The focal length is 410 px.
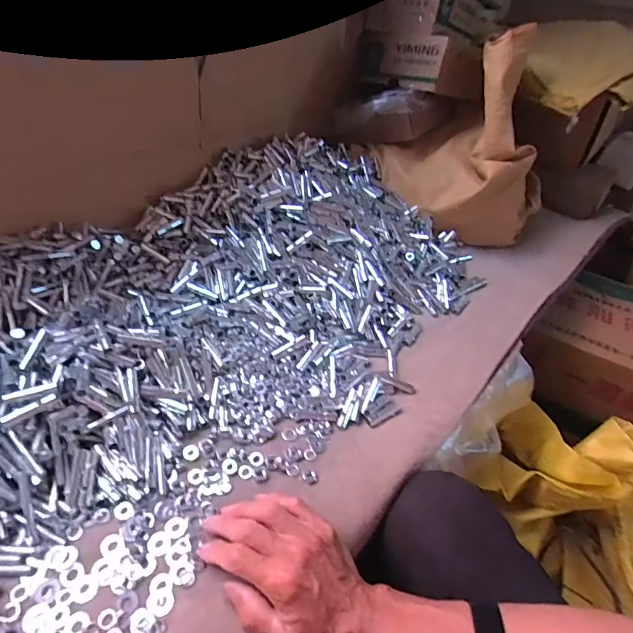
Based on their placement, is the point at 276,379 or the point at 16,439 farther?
the point at 276,379

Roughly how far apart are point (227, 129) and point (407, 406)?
0.492m

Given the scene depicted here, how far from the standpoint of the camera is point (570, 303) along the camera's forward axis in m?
0.793

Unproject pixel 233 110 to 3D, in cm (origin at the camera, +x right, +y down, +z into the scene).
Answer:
(-12.7, -31.7, 63.7)

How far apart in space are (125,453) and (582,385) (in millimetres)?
763

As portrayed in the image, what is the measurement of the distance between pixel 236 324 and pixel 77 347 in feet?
0.549

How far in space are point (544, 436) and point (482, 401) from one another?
0.195 m

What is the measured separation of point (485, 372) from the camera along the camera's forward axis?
515mm

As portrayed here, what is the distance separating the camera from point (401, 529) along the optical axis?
1.258ft

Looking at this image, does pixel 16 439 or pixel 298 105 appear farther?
pixel 298 105

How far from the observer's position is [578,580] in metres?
0.626

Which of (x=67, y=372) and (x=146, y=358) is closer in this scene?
(x=67, y=372)

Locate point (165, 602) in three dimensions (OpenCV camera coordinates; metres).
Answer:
(-0.115, 0.218, 0.315)

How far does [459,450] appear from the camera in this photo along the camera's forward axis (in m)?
0.544

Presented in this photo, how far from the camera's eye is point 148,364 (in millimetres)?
426

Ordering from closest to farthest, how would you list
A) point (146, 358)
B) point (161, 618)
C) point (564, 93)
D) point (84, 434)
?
1. point (161, 618)
2. point (84, 434)
3. point (146, 358)
4. point (564, 93)

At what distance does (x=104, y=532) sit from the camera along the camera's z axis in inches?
13.59

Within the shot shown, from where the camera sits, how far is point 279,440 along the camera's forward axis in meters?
0.426

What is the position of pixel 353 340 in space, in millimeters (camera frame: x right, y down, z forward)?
(48, 30, 530)

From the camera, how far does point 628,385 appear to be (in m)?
0.704

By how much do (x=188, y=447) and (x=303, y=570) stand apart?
15.8 centimetres

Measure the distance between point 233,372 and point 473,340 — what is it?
0.315 m

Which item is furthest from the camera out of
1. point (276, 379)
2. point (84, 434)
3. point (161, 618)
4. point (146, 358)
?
point (276, 379)
